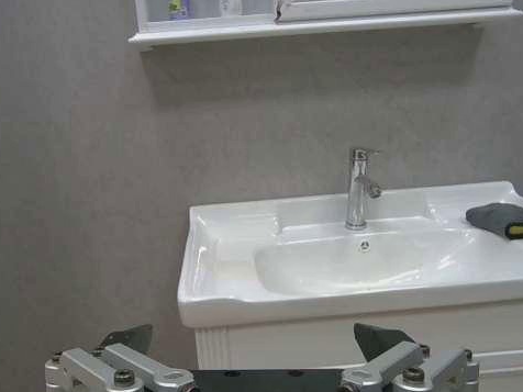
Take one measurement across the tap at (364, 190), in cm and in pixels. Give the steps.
Physical size ≈ 19.0 cm
Opposite edges: (362, 228), (368, 148)
Apparent size = √((368 - 362)² + (228 - 148)²) = 80 px
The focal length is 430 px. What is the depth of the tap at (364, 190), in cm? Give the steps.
Distance from the camera = focal length · physical size / apparent size = 430 · 19.0 / 80 = 102.1 cm
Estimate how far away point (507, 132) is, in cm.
105.2
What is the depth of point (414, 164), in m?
1.063
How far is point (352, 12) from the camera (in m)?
0.849
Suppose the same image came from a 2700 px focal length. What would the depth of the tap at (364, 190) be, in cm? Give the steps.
Distance from the camera = focal length · physical size / apparent size = 2700 · 19.0 / 80 = 641.2 cm
